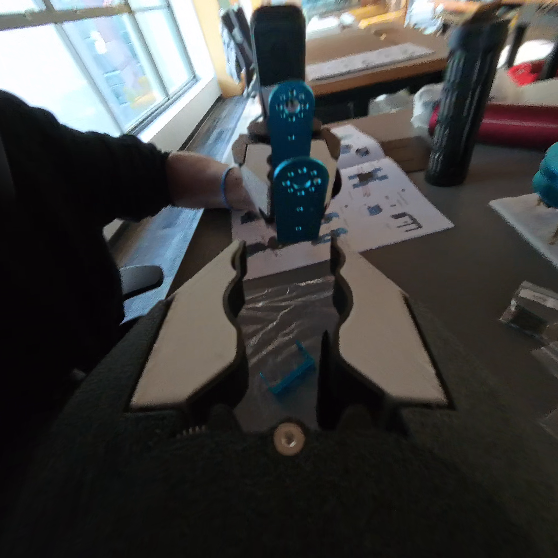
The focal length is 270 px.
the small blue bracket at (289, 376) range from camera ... 0.224 metres.
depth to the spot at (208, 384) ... 0.068 metres.
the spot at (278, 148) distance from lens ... 0.161 metres.
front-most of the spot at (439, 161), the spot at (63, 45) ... The spot at (439, 161).
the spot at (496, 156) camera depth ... 0.395 metres.
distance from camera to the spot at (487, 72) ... 0.276 metres.
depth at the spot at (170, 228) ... 1.963 metres.
